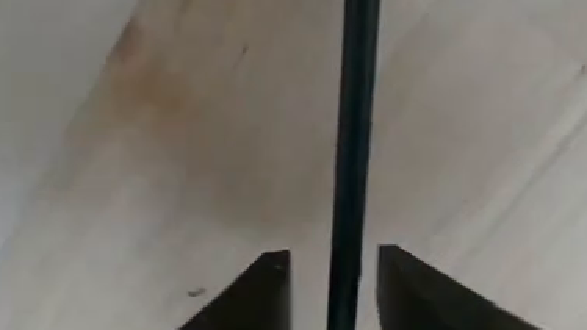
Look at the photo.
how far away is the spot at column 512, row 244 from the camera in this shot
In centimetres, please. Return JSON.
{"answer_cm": 13}
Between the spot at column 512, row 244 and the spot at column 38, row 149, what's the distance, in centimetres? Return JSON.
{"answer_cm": 11}
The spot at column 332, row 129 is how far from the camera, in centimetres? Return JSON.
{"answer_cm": 11}
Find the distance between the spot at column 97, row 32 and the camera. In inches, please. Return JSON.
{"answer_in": 4}
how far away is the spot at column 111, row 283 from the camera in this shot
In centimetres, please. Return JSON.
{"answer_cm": 11}
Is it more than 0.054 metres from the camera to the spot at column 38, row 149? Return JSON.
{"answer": true}
